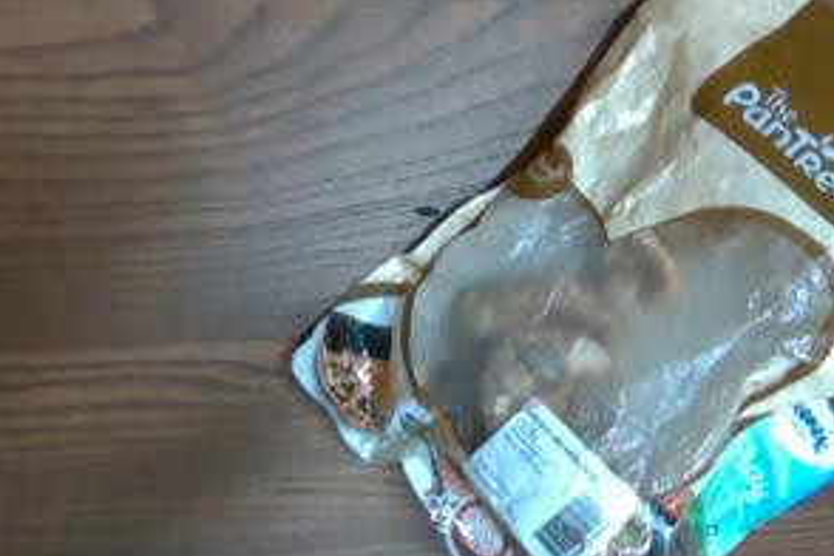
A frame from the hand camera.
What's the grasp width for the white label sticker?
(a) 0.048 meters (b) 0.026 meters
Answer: a
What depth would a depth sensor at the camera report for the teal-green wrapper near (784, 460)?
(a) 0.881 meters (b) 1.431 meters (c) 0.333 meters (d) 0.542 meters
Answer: c
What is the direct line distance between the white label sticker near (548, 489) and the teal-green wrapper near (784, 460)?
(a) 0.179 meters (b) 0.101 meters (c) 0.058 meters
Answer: b
